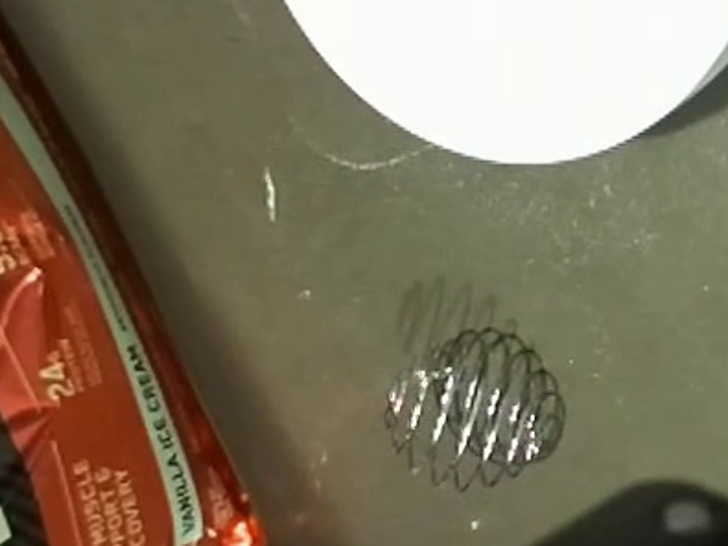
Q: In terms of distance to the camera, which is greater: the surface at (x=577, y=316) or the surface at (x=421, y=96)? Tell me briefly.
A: The more distant is the surface at (x=577, y=316).
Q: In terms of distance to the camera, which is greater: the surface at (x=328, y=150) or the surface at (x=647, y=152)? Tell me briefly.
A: The more distant is the surface at (x=328, y=150).
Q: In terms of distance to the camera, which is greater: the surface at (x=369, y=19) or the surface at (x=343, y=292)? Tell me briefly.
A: The more distant is the surface at (x=343, y=292).
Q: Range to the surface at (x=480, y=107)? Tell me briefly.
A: Looks like 14.5 inches.
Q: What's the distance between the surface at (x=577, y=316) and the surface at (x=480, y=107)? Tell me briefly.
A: Straight line: 4.6 inches.
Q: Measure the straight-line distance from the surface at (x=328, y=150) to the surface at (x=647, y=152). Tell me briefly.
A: Roughly 5.1 inches in a straight line.
